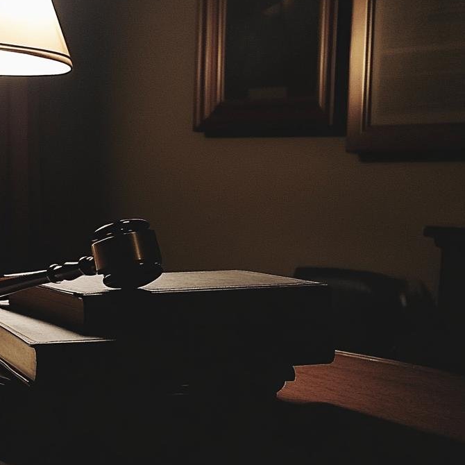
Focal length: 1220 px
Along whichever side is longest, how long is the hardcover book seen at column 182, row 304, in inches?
8.6 inches

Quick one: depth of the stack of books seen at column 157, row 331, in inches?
32.4 inches

